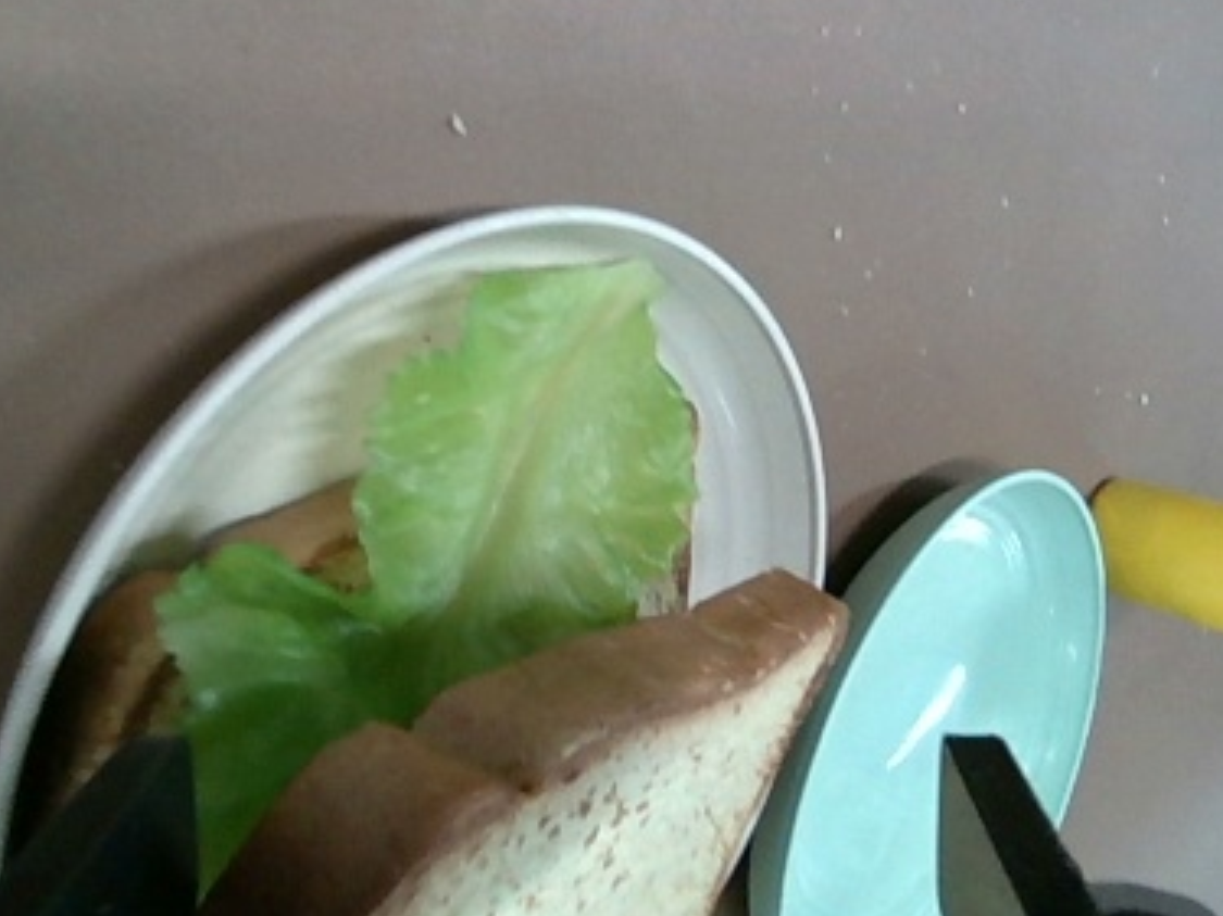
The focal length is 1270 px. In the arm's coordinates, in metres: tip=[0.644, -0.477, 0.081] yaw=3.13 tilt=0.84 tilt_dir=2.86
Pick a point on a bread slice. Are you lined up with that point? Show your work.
Bread slice: at (497, 875)
Where the gripper would land if lowered straight down: (571, 761)
Error right in the picture: about -0.019 m
Error up in the picture: about 0.000 m
Picture right, in the arm's axes = (cos(yaw), sin(yaw)) = (cos(3.13), sin(3.13)) = (-1.000, 0.012)
Picture up, in the arm's axes = (-sin(yaw), cos(yaw)) = (-0.012, -1.000)
Move = error right * picture right + error up * picture up = -0.019 * (-1.000, 0.012) + 0.000 * (-0.012, -1.000) = (0.019, 0.000) m
Target = tip + move = (0.644, -0.477) + (0.019, 0.000) = (0.663, -0.477) m
Distance to move = sqrt(0.019^2 + 0.000^2) = 0.019 m
Lined up (within 0.02 m)? 0.019 < 0.02, so yes
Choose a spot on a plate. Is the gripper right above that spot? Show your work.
Plate: at (272, 431)
Where the gripper would land if lowered straight down: (571, 761)
Error right in the picture: about 0.006 m, after correcting for the viewing angle (in raw pixels, the point is left of the landing spot)
Error up in the picture: about 0.024 m
Picture right, in the arm's axes = (cos(yaw), sin(yaw)) = (cos(3.13), sin(3.13)) = (-1.000, 0.012)
Picture up, in the arm's axes = (-sin(yaw), cos(yaw)) = (-0.012, -1.000)
Move = error right * picture right + error up * picture up = 0.006 * (-1.000, 0.012) + 0.024 * (-0.012, -1.000) = (-0.006, -0.024) m
Target = tip + move = (0.644, -0.477) + (-0.006, -0.024) = (0.638, -0.501) m
Distance to move = sqrt((-0.006)^2 + (-0.024)^2) = 0.025 m
Lined up (within 0.02 m)? 0.025 >= 0.02, so no
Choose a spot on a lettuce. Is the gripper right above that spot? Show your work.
Lettuce: at (526, 490)
Where the gripper would land if lowered straight down: (571, 761)
Error right in the picture: about 0.044 m, after correcting for the viewing angle (in raw pixels, the point is left of the landing spot)
Error up in the picture: about 0.005 m
Picture right, in the arm's axes = (cos(yaw), sin(yaw)) = (cos(3.13), sin(3.13)) = (-1.000, 0.012)
Picture up, in the arm's axes = (-sin(yaw), cos(yaw)) = (-0.012, -1.000)
Move = error right * picture right + error up * picture up = 0.044 * (-1.000, 0.012) + 0.005 * (-0.012, -1.000) = (-0.044, -0.004) m
Target = tip + move = (0.644, -0.477) + (-0.044, -0.004) = (0.600, -0.481) m
Distance to move = sqrt((-0.044)^2 + (-0.004)^2) = 0.044 m
Lined up (within 0.02 m)? 0.044 >= 0.02, so no
